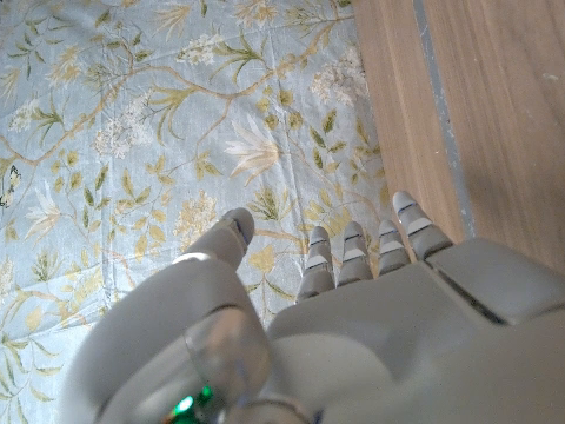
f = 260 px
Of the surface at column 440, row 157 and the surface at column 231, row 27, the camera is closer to the surface at column 440, row 157.
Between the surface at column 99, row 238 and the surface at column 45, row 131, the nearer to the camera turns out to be the surface at column 99, row 238.
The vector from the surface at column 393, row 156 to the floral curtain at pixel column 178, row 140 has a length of 38 cm.
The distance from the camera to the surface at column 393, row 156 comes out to 38 cm.
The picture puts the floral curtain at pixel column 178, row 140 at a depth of 51 cm.
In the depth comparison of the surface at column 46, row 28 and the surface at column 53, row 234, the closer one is the surface at column 53, row 234.
